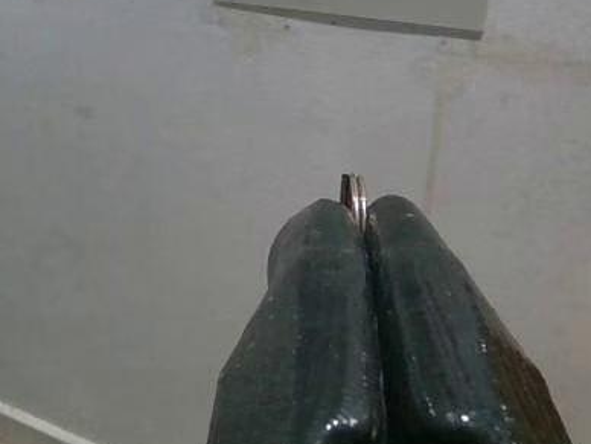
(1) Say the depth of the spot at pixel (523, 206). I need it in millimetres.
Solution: Its depth is about 616 mm.
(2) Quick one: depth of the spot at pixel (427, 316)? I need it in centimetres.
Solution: 6.6 cm, roughly.
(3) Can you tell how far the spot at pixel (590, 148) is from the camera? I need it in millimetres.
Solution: Estimated at 569 mm.
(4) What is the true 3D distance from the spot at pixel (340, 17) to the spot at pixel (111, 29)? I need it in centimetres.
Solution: My estimate is 30.5 cm.
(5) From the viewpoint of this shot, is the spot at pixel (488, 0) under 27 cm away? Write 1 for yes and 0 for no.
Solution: 0
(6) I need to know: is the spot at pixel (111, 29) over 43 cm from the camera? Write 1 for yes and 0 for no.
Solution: 1
